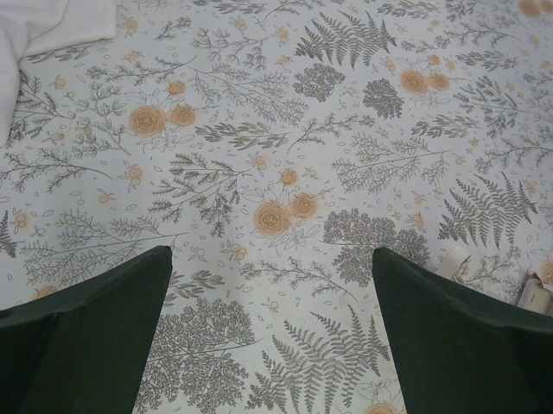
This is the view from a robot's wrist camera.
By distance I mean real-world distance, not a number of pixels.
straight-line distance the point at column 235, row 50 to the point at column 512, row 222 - 0.42 metres.
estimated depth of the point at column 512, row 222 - 0.43 metres.
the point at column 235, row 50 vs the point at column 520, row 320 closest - The point at column 520, row 320.
